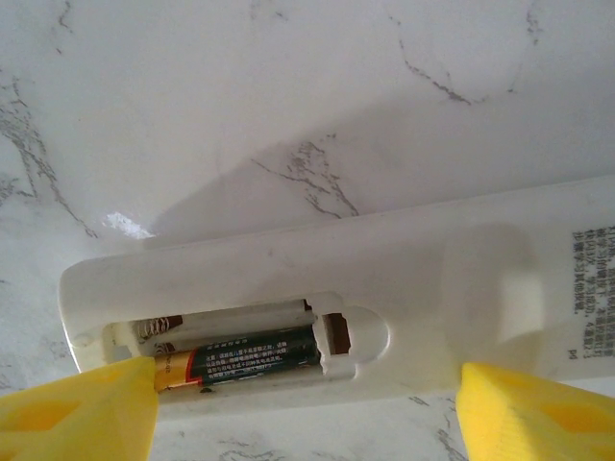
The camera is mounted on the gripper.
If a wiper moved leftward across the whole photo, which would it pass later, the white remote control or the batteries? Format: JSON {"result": "the batteries"}
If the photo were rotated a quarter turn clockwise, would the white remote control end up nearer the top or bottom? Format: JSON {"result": "bottom"}
